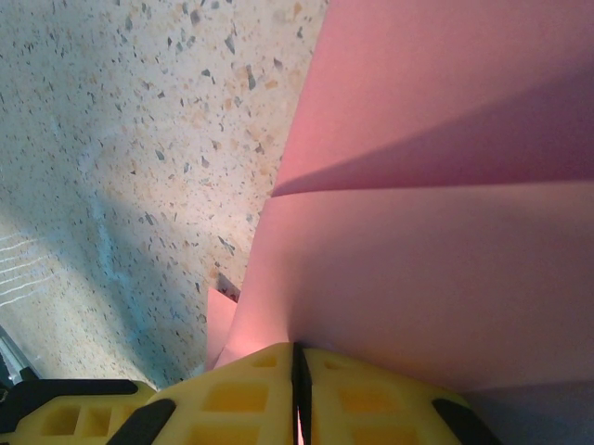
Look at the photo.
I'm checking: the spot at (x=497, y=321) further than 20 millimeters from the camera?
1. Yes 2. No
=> 1.
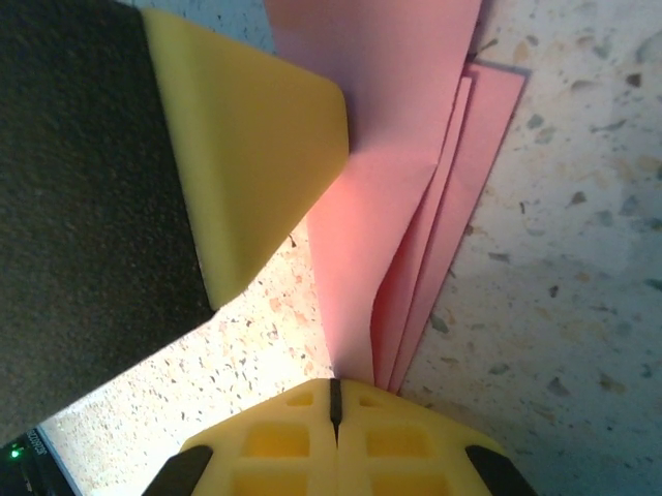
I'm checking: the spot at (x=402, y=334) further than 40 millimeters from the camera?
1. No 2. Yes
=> 2.
